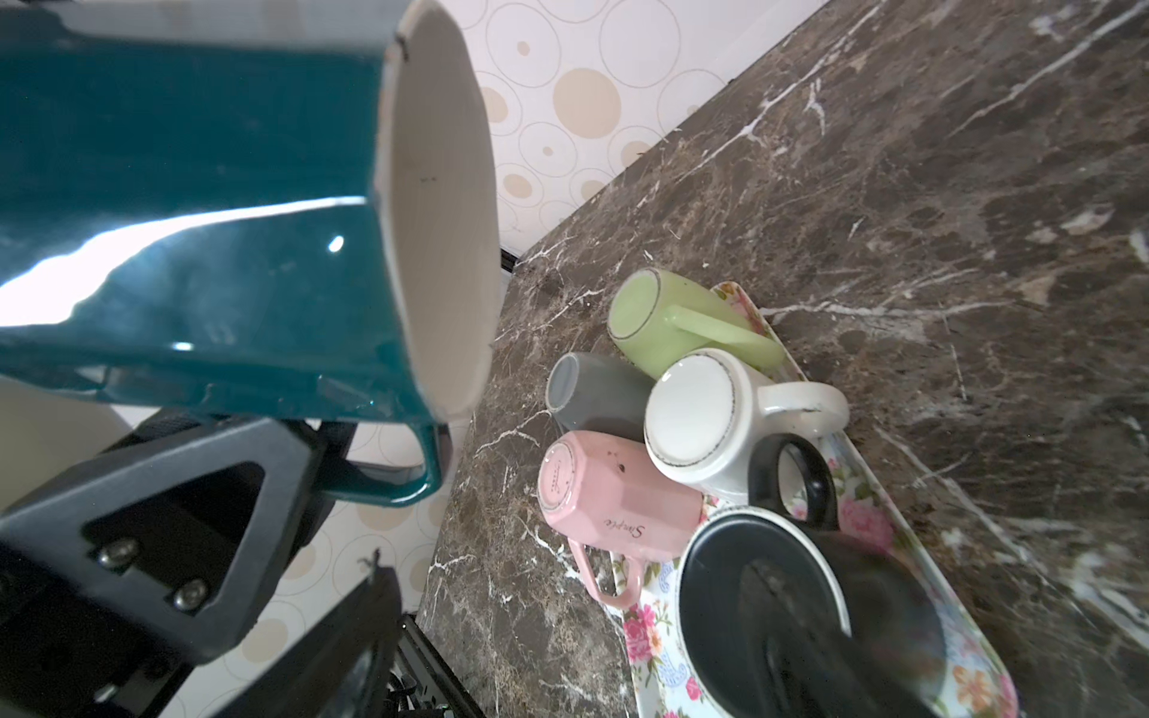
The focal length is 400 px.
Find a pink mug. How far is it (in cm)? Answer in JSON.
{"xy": [612, 504], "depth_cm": 27.3}
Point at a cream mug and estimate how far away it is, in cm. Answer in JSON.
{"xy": [716, 405], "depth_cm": 23.6}
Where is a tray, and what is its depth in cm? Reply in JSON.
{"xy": [979, 694], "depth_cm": 17.3}
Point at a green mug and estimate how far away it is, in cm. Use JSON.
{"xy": [668, 318], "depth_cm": 27.8}
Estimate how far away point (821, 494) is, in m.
0.22
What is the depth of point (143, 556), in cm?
11.4
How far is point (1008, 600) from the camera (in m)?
0.18
